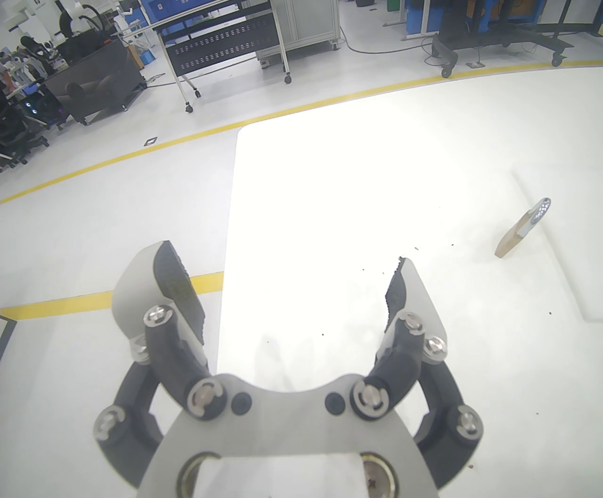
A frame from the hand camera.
From the camera's viewpoint, the farther of the point at (262, 58) and the point at (75, 115) is the point at (75, 115).
The camera sees the point at (178, 48) at a depth of 1.89m.
Between the point at (178, 48) and the point at (239, 62), the distance is 1.13m.
The estimated depth of the point at (239, 62) from the camera is 2.78m.
From the lens, the point at (477, 21) is about 1.56m away.
Relative to the camera, the point at (454, 226) sits at a depth of 0.25m.
As the crow flies, the point at (477, 21) to the point at (454, 226) is 2.57m.
The distance from the camera to the point at (86, 41) is 2.34m.
